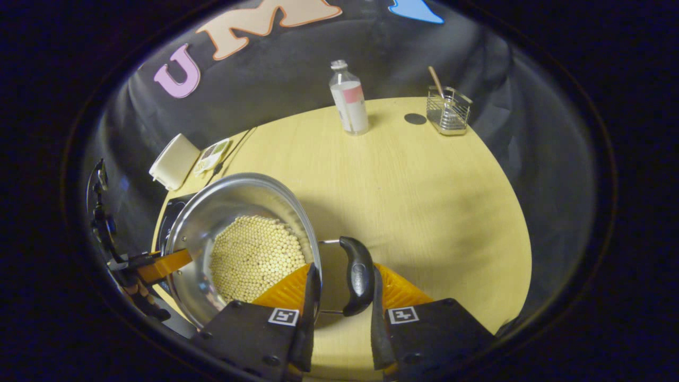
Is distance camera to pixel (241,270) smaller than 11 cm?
No
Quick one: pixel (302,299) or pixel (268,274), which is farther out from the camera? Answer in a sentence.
Looking at pixel (268,274) and pixel (302,299), the one further back is pixel (268,274).
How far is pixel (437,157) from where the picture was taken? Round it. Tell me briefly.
The scene depth at pixel (437,157) is 28 cm.
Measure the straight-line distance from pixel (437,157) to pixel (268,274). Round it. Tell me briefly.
Pixel (437,157) and pixel (268,274) are 36 cm apart.
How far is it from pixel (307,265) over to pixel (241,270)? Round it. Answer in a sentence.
The direct distance between pixel (307,265) and pixel (241,270) works out to 13 cm.
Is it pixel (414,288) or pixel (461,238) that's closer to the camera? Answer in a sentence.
Comparing pixel (414,288) with pixel (461,238), the nearer to the camera is pixel (414,288).
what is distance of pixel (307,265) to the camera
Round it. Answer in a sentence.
The distance between the camera and pixel (307,265) comes out to 13 cm.
